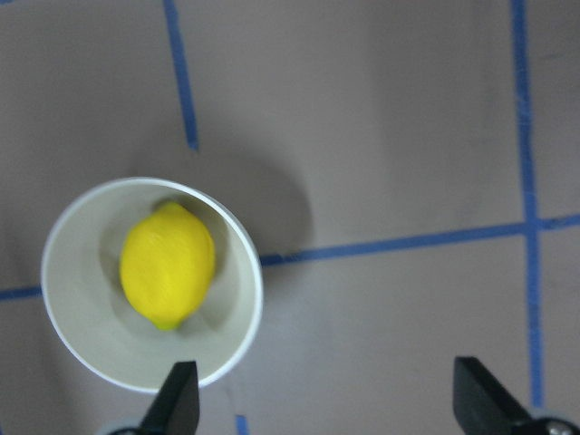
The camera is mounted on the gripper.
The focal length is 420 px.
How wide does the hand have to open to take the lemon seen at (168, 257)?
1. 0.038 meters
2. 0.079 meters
2. 0.079 meters
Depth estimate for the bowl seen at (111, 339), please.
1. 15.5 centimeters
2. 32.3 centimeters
2. 32.3 centimeters
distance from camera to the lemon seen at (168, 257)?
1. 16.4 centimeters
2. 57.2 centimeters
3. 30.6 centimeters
3. 30.6 centimeters
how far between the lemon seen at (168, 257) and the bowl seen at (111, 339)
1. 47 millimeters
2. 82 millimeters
2. 82 millimeters
